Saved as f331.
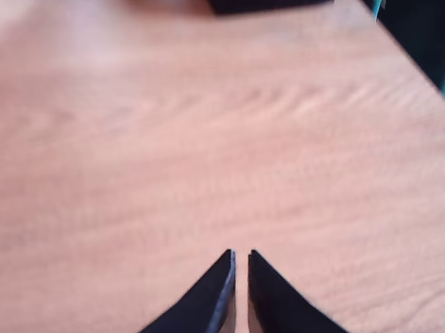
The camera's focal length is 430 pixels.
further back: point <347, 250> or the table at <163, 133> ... The table at <163, 133>.
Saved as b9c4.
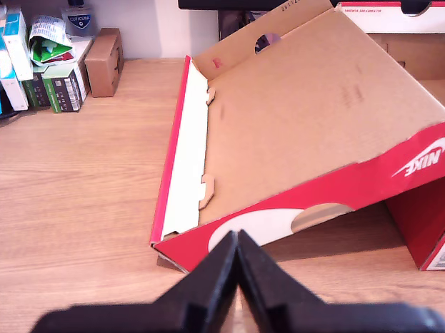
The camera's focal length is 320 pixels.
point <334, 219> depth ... 28.9cm.
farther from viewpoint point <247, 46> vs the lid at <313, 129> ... Point <247, 46>.
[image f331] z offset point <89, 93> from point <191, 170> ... 4.7cm.
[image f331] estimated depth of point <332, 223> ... 24.1cm.
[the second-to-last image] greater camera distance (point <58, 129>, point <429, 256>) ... Point <58, 129>.
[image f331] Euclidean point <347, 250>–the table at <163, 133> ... 13.8cm.
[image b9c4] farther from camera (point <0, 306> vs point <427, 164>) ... Point <0, 306>.
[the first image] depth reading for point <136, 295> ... 21.3cm.
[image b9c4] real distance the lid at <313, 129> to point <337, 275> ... 11.8cm.
